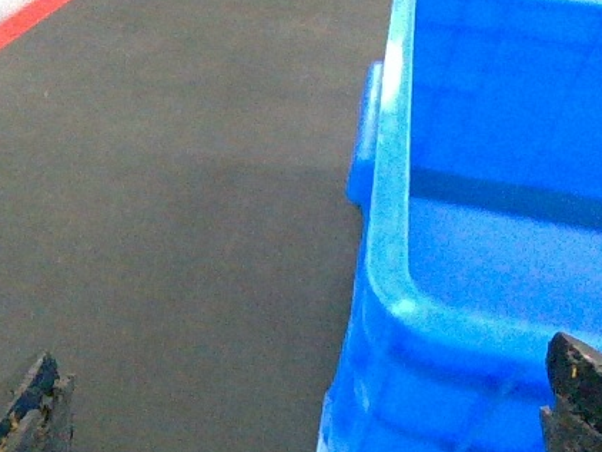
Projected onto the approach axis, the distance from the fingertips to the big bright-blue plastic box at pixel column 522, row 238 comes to 0.312 metres.
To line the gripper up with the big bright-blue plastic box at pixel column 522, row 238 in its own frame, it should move 0.207 metres to the right and 0.161 metres down.
